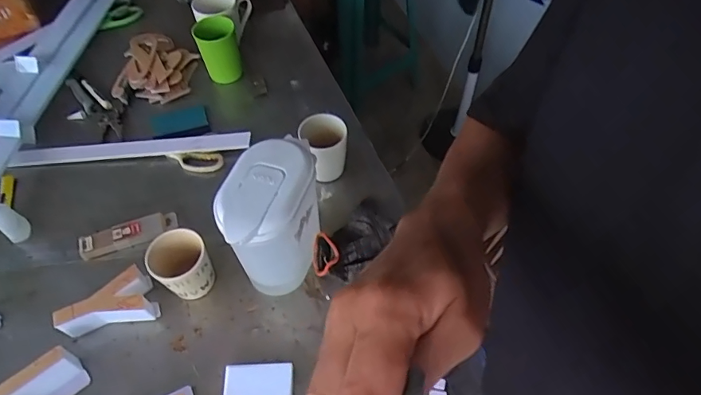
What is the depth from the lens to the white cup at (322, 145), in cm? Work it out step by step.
Opposite edges: (322, 113), (322, 182)
Actual size parallel to the image plane ≈ 11.1 cm
Size in the image = 182 − 113 = 69 px
Focal length ≈ 470 px
Distance from the camera = focal length × actual size ÷ size in the image = 470 × 11.1 ÷ 69 = 75.6 cm
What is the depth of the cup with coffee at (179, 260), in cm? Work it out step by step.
Opposite edges: (184, 228), (184, 299)
Actual size parallel to the image plane ≈ 9.8 cm
Size in the image = 299 − 228 = 71 px
Distance from the camera = focal length × actual size ÷ size in the image = 470 × 9.8 ÷ 71 = 64.9 cm
